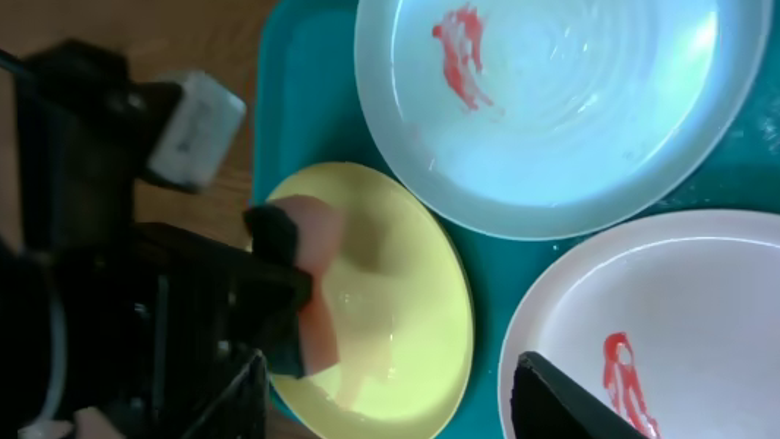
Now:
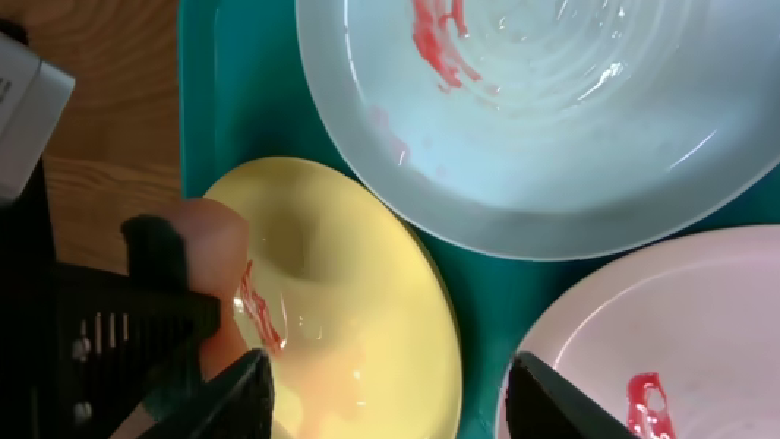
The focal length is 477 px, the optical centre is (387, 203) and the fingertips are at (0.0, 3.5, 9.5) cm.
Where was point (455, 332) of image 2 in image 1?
[471, 312]
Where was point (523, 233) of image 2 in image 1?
[523, 221]
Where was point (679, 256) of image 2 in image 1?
[639, 236]
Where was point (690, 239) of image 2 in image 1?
[643, 221]
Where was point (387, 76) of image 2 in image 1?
[422, 102]
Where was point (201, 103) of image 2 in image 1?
[272, 120]
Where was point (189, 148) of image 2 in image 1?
[261, 157]
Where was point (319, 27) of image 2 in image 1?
[371, 61]
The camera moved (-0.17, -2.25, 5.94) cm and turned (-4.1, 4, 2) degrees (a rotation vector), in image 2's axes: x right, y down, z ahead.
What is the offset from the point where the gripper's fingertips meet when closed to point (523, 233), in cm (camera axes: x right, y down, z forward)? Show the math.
Match in image 1: (523, 221)
Lens distortion: small
With the camera's turn undone = (523, 221) rotated by (4.1, -4, -2) degrees = (488, 183)
Shift in y = 183 - 233 = -50 px
Pixels from centre = 183 - 203 = -20 px
Depth = (focal length · move down - pixels from centre · move ahead) / shift = (477 · (-2.25) - (-20) · 5.94) / (-50) = (-1073.25 - (-118.8)) / (-50) = -954.45 / (-50) = 19.1 cm
Right of the camera = (x - centre x) · depth / focal length = (523 - 387) · 19.1 / 477 = 5.4 cm
Down from the camera = (y - centre y) · depth / focal length = (233 - 203) · 19.1 / 477 = 1.2 cm
Offset = (right, down, depth) - fingertips = (5.4, 1.2, 19.1) - (0.0, 3.5, 9.5) = (5.4, -2.3, 9.6) cm
Is that point where the fingertips would close? no
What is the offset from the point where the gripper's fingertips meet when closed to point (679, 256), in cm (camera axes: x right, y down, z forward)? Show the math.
Match in image 1: (639, 236)
Lens distortion: small
With the camera's turn undone = (639, 236) rotated by (4.1, -4, -2) degrees = (598, 193)
Shift in x = 598 - 679 = -81 px
Pixels from centre = 598 - 387 = 211 px
Depth = (focal length · move right - pixels from centre · move ahead) / shift = (477 · (-0.17) - 211 · 5.94) / (-81) = (-81.09 - 1253.34) / (-81) = -1334.43 / (-81) = 16.5 cm
Right of the camera = (x - centre x) · depth / focal length = (679 - 387) · 16.5 / 477 = 10.1 cm
Down from the camera = (y - centre y) · depth / focal length = (256 - 203) · 16.5 / 477 = 1.8 cm
Offset = (right, down, depth) - fingertips = (10.1, 1.8, 16.5) - (0.0, 3.5, 9.5) = (10.1, -1.7, 7.0) cm
Is that point where the fingertips would close? no
